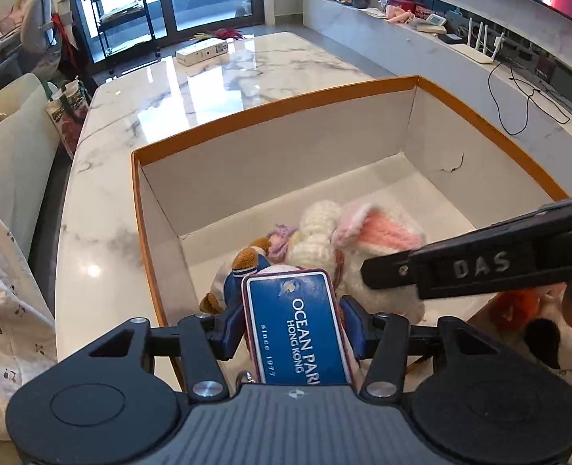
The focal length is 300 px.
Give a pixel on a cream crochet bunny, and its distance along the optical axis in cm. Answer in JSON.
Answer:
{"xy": [334, 241], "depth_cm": 16.3}

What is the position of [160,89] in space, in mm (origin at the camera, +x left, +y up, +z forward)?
(266, 299, 529)

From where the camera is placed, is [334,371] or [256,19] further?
[256,19]

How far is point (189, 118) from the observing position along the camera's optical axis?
0.439 metres

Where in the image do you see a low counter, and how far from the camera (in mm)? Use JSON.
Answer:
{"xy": [433, 35], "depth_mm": 1078}

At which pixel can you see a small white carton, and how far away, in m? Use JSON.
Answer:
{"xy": [203, 52], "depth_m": 0.597}

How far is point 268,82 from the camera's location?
49.9 cm

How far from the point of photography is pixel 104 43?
171.3 cm

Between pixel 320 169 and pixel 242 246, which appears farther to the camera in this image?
pixel 320 169

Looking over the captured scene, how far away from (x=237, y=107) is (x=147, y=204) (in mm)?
311

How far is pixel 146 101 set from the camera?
50.1 cm

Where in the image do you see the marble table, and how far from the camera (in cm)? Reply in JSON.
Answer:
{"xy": [215, 78], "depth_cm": 53.1}

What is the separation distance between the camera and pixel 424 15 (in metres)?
1.208

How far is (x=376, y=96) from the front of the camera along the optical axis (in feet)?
0.860

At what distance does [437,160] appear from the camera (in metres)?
0.289

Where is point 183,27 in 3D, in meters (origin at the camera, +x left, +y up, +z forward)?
(0.928, 1.815, 2.055)

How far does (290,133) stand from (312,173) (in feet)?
0.206

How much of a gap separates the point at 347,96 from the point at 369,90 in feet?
0.087

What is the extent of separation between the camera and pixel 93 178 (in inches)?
14.48

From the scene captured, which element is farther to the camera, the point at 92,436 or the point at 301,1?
the point at 301,1

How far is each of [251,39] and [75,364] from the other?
0.853 m
